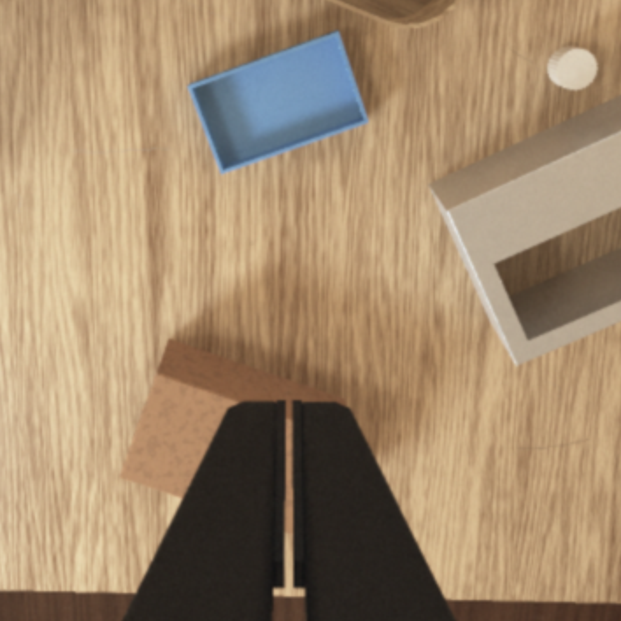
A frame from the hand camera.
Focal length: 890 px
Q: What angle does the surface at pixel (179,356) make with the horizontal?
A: 90°
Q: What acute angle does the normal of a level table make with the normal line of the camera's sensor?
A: 21°
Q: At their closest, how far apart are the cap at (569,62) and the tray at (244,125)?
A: 8.2 centimeters
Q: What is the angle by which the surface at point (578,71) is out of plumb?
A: 90°
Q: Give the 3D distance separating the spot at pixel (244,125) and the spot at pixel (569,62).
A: 14.3 centimeters
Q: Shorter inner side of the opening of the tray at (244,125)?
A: 3.8 centimeters
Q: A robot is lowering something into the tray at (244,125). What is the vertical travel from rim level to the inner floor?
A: 1.1 centimeters
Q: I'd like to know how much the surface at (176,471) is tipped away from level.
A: 0°
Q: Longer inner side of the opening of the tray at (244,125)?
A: 6.6 centimeters
